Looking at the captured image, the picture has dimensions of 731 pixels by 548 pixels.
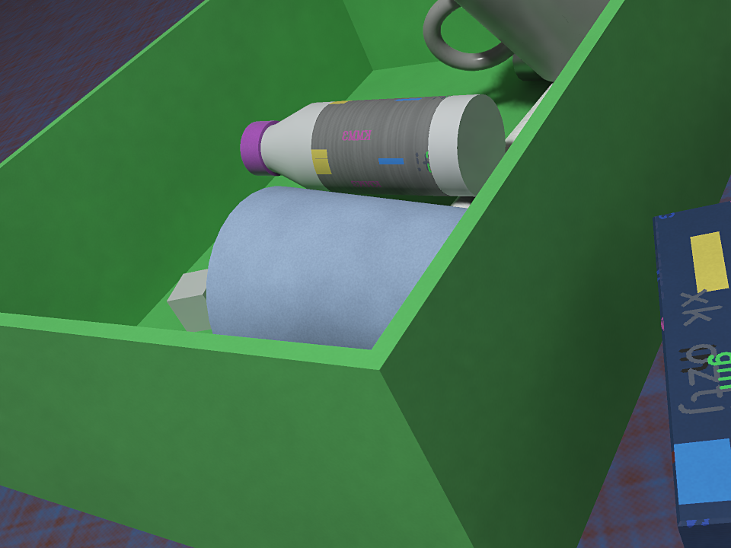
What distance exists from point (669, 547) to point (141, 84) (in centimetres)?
37.3

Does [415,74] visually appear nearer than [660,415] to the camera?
No

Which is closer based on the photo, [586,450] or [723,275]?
[723,275]

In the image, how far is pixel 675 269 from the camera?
0.258m

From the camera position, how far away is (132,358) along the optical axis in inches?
10.33

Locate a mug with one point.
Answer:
(519,30)

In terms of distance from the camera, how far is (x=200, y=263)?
53.8 cm

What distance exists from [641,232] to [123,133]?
29.9 centimetres

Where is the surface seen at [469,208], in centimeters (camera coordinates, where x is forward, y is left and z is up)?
(23.9, -2.8, 1.8)

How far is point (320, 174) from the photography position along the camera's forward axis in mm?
447

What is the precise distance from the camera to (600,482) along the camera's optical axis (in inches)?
11.79

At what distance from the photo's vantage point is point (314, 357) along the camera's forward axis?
21.4cm

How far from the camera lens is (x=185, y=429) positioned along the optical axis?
0.913 feet

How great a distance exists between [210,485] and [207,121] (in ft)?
0.982

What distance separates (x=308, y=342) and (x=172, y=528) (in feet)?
0.308

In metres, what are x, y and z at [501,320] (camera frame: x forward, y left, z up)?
(0.243, -0.037, -0.013)

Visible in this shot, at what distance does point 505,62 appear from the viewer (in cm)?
59.1

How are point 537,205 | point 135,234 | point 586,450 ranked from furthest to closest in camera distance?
point 135,234, point 586,450, point 537,205
